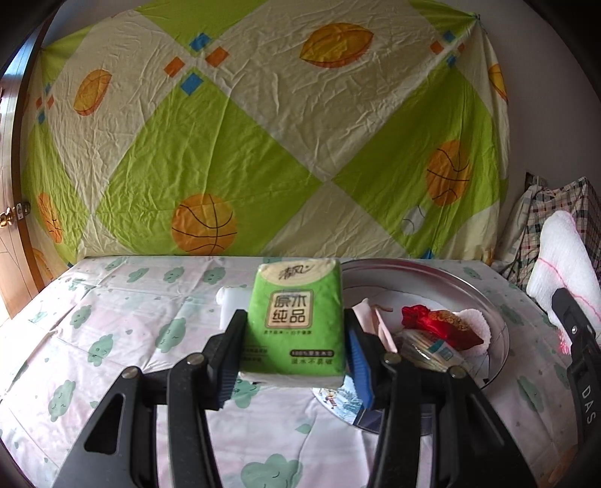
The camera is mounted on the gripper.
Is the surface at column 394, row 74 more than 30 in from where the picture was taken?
no
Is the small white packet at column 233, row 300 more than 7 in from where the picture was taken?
yes
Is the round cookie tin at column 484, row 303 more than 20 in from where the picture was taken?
no
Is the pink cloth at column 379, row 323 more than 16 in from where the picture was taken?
no
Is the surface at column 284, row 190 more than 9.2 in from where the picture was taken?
yes
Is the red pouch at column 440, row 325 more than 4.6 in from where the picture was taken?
yes
